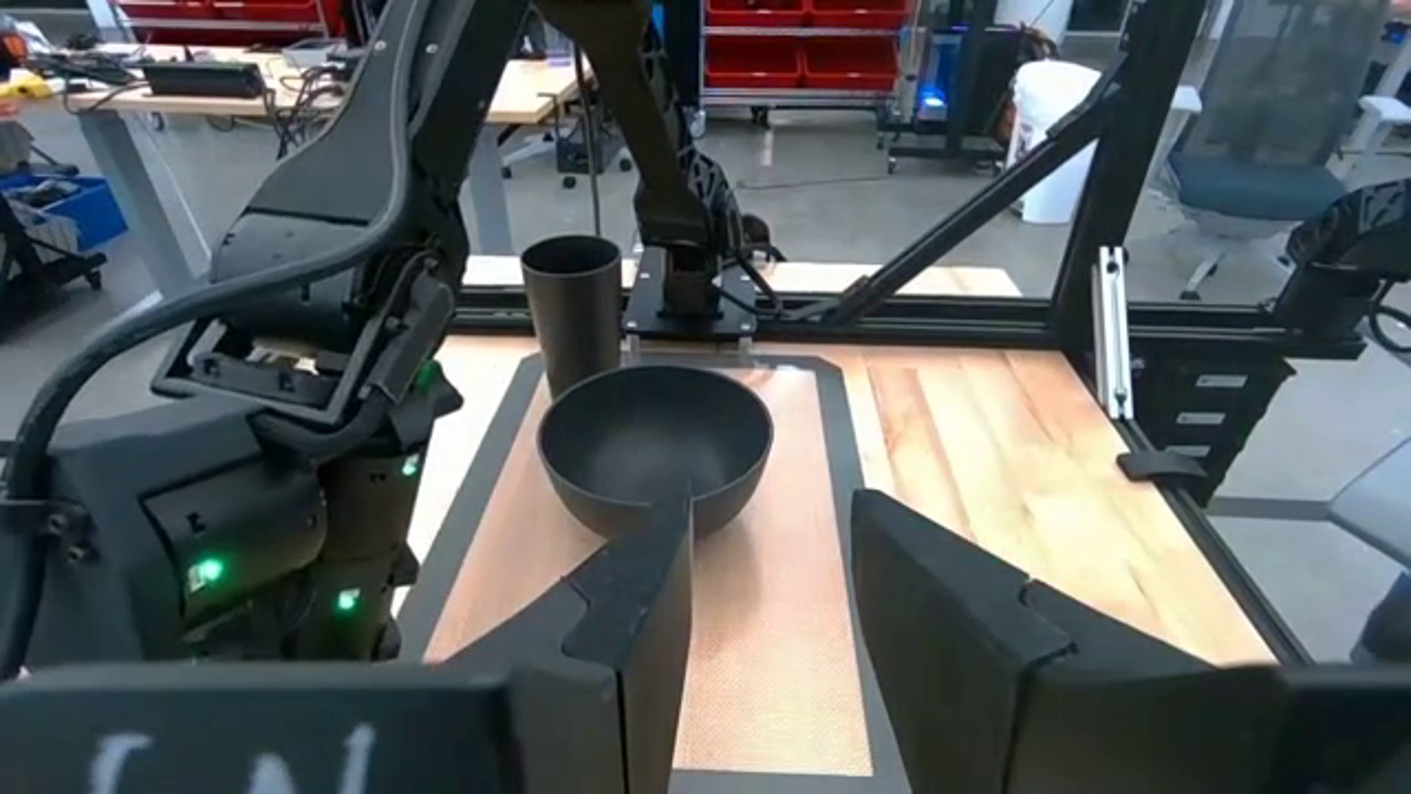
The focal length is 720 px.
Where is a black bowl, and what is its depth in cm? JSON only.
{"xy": [653, 428], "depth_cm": 52.3}
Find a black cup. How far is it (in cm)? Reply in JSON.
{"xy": [569, 263], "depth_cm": 56.3}
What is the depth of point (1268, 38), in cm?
239.3
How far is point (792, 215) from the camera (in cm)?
335.0
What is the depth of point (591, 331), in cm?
54.4
